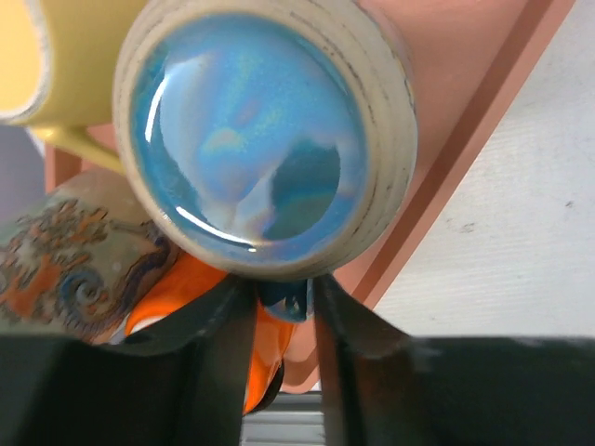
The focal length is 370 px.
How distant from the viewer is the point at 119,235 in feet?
0.629

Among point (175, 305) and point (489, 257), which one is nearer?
point (175, 305)

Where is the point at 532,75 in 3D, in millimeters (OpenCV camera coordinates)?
(115, -74, 176)

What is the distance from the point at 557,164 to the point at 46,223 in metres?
0.260

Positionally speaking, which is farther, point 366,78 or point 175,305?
point 175,305

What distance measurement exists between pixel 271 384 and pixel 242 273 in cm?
16.7

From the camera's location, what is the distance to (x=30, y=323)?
0.474ft

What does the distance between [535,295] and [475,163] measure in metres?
0.098

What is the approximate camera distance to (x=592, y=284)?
21.6cm

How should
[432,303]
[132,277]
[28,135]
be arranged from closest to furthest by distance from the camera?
1. [132,277]
2. [432,303]
3. [28,135]

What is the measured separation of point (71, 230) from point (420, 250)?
19.9 cm

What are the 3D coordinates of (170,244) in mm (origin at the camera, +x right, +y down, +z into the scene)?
(-76, 11, 222)

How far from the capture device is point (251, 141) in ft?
0.311

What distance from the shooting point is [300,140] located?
0.300 feet

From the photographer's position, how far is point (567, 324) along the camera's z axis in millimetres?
232

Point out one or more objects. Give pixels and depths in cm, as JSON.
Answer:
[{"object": "yellow mug", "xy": [46, 65], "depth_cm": 11.2}, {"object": "salmon tray", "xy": [465, 139], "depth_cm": 16.8}, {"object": "patterned orange mug", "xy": [74, 269], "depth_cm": 16.6}]

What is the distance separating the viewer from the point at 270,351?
0.186 m

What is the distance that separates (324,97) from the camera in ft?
0.282
